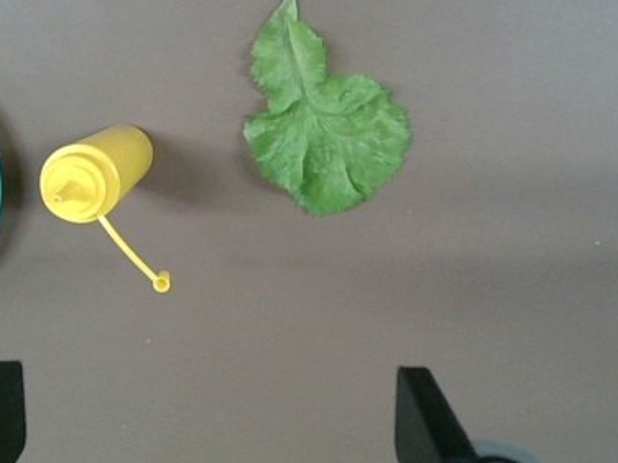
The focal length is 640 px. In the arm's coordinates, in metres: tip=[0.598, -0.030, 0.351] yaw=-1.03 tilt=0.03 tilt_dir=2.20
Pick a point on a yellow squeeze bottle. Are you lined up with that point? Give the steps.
Yellow squeeze bottle: at (86, 174)
Going straight down, the gripper lands at: (252, 171)
Error right in the image ~ -0.091 m
Error up in the image ~ 0.022 m
Image right, in the arm's axes = (cos(yaw), sin(yaw)) = (cos(-1.03), sin(-1.03)) = (0.515, -0.857)
Image up, in the arm's axes = (-sin(yaw), cos(yaw)) = (0.857, 0.515)
Move = error right * image right + error up * image up = -0.091 * (0.515, -0.857) + 0.022 * (0.857, 0.515) = (-0.028, 0.089) m
New position = tip + move = (0.598, -0.030) + (-0.028, 0.089) = (0.570, 0.059) m
Length of the move = sqrt((-0.028)**2 + 0.089**2) = 0.093 m
Lined up (within 0.02 m)? 0.093 >= 0.02, so no
